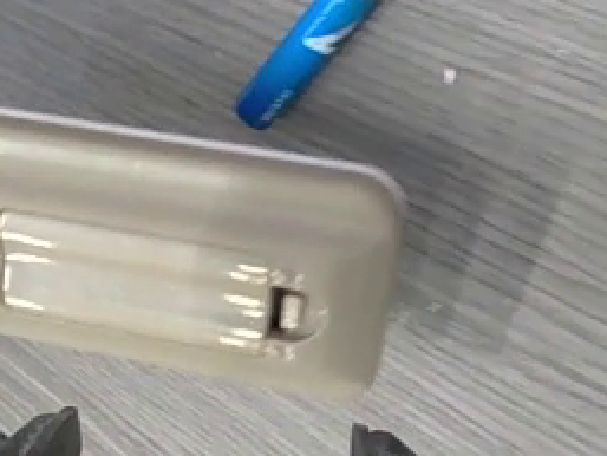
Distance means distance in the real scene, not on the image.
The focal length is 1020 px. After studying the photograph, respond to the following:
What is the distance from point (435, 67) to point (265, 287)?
0.202 feet

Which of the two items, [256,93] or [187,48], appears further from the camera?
[187,48]

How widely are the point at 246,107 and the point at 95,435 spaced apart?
0.128 metres

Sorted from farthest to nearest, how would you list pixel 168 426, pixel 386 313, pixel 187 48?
pixel 168 426
pixel 187 48
pixel 386 313

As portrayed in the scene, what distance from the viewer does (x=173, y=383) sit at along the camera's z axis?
28.6 centimetres

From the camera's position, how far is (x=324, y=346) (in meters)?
0.198

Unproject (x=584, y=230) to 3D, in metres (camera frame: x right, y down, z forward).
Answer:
(0.055, 0.001, 0.205)

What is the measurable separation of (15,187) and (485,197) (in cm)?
9.6

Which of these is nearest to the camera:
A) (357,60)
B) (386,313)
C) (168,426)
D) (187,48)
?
(386,313)

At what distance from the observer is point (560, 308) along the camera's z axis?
210 mm

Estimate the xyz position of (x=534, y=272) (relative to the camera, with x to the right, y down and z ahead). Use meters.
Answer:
(0.047, 0.010, 0.213)

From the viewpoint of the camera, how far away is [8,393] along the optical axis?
34.0 centimetres

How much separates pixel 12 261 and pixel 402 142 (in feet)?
0.286

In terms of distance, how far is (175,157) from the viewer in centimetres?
19.2

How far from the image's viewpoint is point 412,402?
23.6 cm

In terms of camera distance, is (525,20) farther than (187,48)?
No

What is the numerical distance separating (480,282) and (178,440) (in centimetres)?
11.2

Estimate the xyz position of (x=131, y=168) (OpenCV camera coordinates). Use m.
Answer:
(-0.033, -0.011, 0.192)

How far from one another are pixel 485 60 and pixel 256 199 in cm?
5.8

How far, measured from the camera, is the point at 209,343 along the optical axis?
0.201 metres

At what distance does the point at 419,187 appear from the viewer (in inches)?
8.91

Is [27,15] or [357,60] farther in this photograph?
[27,15]

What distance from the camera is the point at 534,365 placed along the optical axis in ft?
0.710
